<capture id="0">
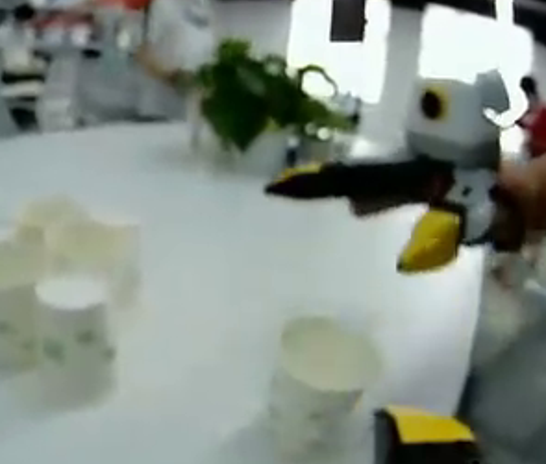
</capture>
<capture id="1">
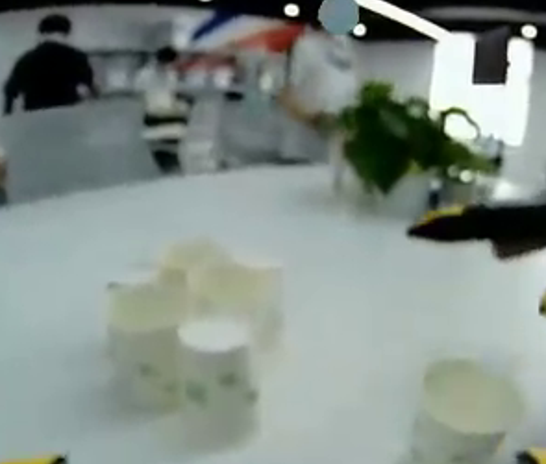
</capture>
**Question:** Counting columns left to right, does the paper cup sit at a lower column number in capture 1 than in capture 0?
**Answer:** no

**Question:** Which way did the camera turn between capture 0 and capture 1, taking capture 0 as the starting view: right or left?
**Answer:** left

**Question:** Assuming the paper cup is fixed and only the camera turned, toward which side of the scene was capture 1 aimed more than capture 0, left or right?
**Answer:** left

